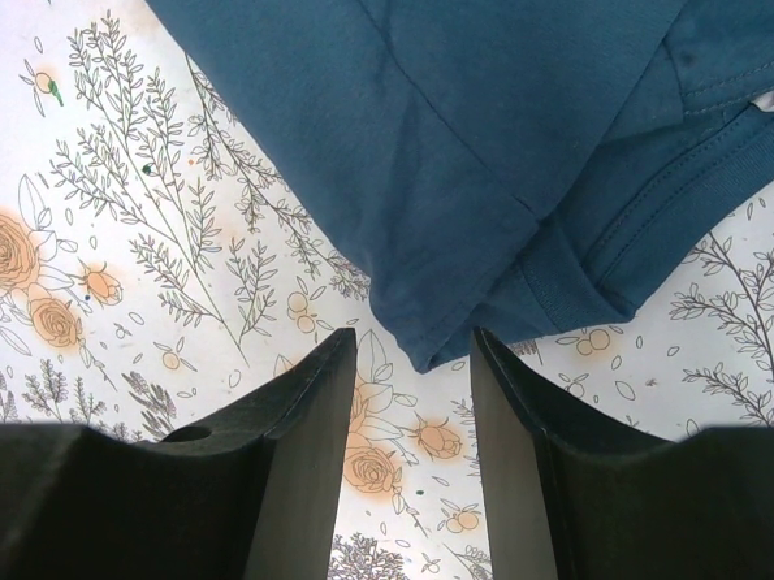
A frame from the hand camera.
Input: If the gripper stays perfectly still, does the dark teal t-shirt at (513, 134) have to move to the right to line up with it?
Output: no
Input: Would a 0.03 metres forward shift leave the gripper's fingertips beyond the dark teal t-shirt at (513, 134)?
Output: no
